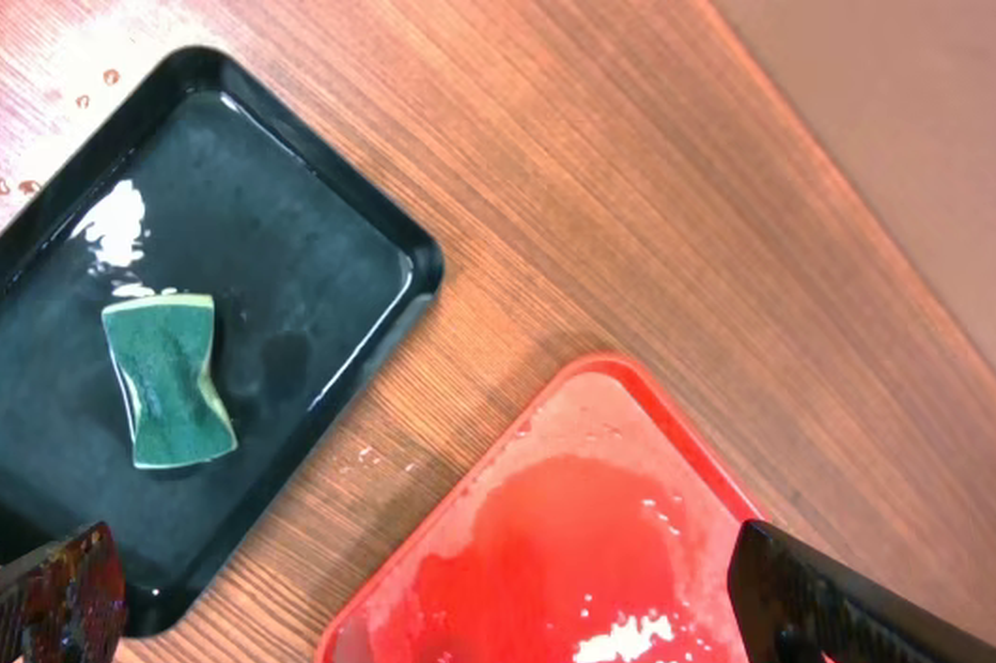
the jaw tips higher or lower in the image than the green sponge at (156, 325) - lower
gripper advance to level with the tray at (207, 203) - 27.7 centimetres
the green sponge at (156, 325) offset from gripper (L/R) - left by 14.0 centimetres
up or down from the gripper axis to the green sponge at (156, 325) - down
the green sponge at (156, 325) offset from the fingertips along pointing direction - 21.5 centimetres
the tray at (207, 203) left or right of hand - left
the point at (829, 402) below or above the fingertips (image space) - above
